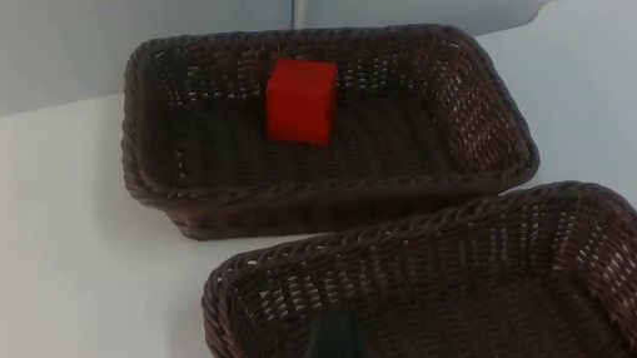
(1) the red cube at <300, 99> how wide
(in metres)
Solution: 0.054
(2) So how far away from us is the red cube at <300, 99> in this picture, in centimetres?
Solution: 59.1
